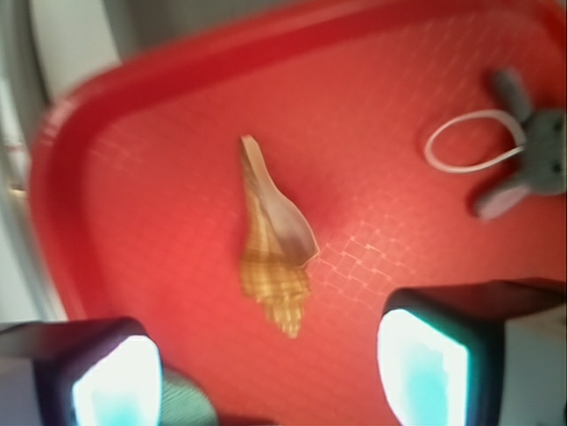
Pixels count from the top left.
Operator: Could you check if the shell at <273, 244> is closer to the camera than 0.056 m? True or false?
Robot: False
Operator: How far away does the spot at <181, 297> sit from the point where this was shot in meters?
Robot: 0.138
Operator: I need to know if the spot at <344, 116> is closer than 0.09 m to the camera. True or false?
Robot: False
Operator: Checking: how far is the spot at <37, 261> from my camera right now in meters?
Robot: 0.136
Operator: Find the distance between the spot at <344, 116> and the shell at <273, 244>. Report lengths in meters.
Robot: 0.064
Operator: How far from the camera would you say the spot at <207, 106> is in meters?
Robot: 0.128
